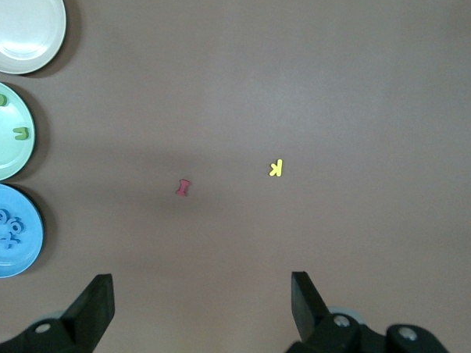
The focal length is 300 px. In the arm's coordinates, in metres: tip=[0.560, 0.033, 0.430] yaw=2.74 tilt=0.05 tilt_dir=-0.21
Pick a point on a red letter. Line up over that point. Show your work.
Red letter: at (183, 186)
Where the gripper would land: (226, 169)
Gap right in the image ≈ -0.086 m
Gap up in the image ≈ -0.033 m
Image right, in the arm's axes = (cos(yaw), sin(yaw)) = (cos(2.74), sin(2.74)) = (-0.920, 0.391)
Image up, in the arm's axes = (-sin(yaw), cos(yaw)) = (-0.391, -0.920)
Move = gap right × image right + gap up × image up = -0.086 × (-0.920, 0.391) + (-0.033) × (-0.391, -0.920) = (0.092, -0.003) m
Goal = tip + move = (0.560, 0.033) + (0.092, -0.003) = (0.652, 0.030) m
Length of the move = √(0.092² + (-0.003)²) = 0.092 m
Lined up to begin with (within 0.02 m)? 0.092 ≥ 0.02, so no
